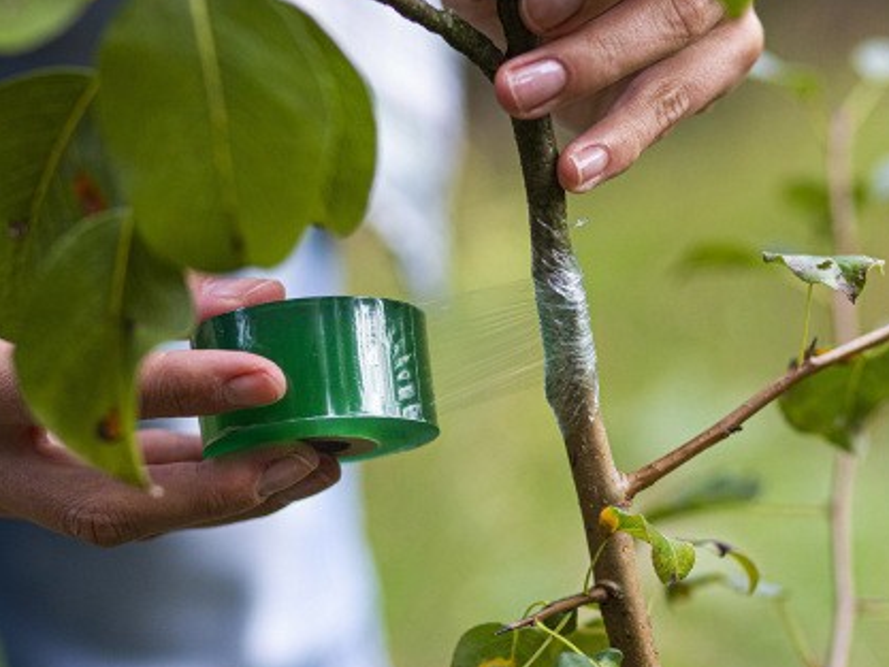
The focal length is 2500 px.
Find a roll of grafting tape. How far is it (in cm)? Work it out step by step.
Pixel: (331, 376)
Opposite edges: (192, 344), (429, 380)
Apparent size = sqrt((429 - 192)^2 + (380 - 344)^2) = 240 px
Physical size ≈ 6.5 cm
Depth = focal length * physical size / apparent size = 2500 * 6.5 / 240 = 67.7 cm
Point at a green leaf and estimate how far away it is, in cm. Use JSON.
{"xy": [231, 120], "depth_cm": 53.7}
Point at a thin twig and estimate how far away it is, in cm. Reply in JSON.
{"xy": [843, 461], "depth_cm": 87.3}
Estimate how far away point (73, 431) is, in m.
0.557
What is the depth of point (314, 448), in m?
0.704
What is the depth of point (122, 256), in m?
0.566
